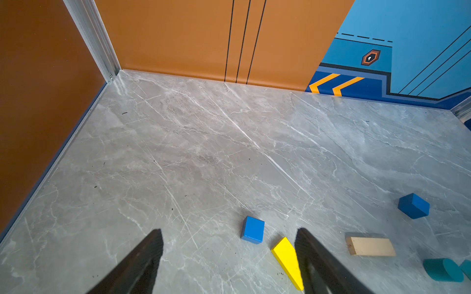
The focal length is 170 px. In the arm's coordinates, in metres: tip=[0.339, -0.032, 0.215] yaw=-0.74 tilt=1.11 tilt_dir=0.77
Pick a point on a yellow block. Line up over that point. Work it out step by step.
Yellow block: pixel (283, 251)
Where the gripper would land: (210, 263)
Offset right in the picture ≈ 0.115 m
Offset up in the picture ≈ 0.014 m
Picture right, in the arm's axes = (cos(yaw), sin(yaw)) = (cos(-0.74), sin(-0.74)) = (0.738, -0.674)
Picture up, in the arm's axes = (-sin(yaw), cos(yaw)) = (0.674, 0.738)
Move = offset right · picture right + offset up · picture up = 0.115 · (0.738, -0.674) + 0.014 · (0.674, 0.738) = (0.094, -0.067) m
Target = tip + move = (0.339, -0.032) + (0.094, -0.067) = (0.433, -0.099) m
Length of the move = √(0.094² + (-0.067)²) = 0.115 m
Lined up before the move (within 0.02 m)? 0.115 ≥ 0.02, so no
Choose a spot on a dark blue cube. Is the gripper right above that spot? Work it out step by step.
Dark blue cube: pixel (414, 206)
Where the gripper would land: (210, 263)
Offset right in the picture ≈ 0.391 m
Offset up in the picture ≈ 0.083 m
Picture right, in the arm's axes = (cos(yaw), sin(yaw)) = (cos(-0.74), sin(-0.74)) = (0.738, -0.674)
Picture up, in the arm's axes = (-sin(yaw), cos(yaw)) = (0.674, 0.738)
Move = offset right · picture right + offset up · picture up = 0.391 · (0.738, -0.674) + 0.083 · (0.674, 0.738) = (0.344, -0.202) m
Target = tip + move = (0.339, -0.032) + (0.344, -0.202) = (0.683, -0.234) m
Length of the move = √(0.344² + (-0.202)²) = 0.399 m
Lined up (within 0.02 m)? 0.399 ≥ 0.02, so no
